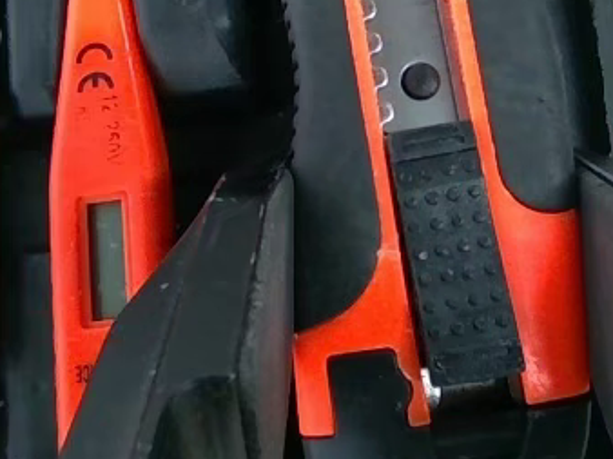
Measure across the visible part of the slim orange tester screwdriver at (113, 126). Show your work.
Physical size ≈ 1.6 cm
Opposite edges: (54, 128), (159, 125)
Apparent size = √((159 − 54)² + (128 − 125)²) = 105 px
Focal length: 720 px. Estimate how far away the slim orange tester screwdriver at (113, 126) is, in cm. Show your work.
Depth = focal length × physical size / apparent size = 720 × 1.6 / 105 = 11.0 cm
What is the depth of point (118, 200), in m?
0.10
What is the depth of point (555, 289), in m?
0.10
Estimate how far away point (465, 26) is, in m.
0.10
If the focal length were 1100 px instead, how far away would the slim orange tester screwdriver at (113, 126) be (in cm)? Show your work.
Depth = focal length × physical size / apparent size = 1100 × 1.6 / 105 = 16.8 cm
